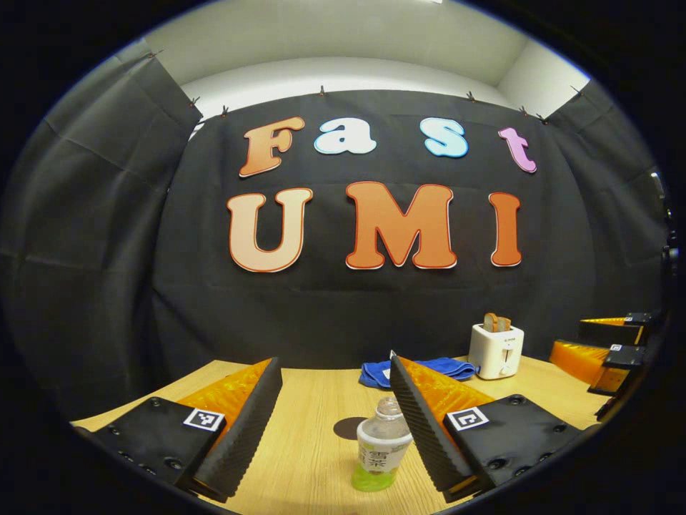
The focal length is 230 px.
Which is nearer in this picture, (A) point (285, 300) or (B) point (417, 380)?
(B) point (417, 380)

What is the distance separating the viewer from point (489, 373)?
1.630ft

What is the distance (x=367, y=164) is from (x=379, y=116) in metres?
0.340

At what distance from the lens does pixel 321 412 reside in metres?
0.423

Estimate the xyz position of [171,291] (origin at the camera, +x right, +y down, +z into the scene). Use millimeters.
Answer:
(-660, 146, 690)

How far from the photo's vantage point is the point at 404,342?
70.1 centimetres

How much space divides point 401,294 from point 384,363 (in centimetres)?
26.8

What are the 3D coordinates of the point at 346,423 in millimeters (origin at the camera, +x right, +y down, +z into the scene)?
(12, 408, 374)

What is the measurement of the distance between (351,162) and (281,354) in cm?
81.6

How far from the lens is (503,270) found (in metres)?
0.702

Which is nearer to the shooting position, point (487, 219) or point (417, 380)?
point (417, 380)

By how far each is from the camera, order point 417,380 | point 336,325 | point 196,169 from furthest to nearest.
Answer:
point 196,169
point 336,325
point 417,380

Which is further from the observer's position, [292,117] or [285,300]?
[292,117]

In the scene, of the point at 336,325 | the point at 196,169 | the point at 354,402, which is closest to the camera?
the point at 354,402

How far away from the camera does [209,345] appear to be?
0.698 metres

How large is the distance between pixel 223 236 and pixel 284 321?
0.411 meters

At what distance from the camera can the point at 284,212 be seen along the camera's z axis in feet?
2.457

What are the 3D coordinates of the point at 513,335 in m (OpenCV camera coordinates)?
(0.502, 0.254, 0.493)

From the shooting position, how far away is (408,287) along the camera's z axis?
703 mm

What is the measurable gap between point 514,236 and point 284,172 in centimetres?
93.3

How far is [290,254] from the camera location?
0.718 metres

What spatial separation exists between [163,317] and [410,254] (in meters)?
0.954

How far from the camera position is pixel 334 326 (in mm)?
700
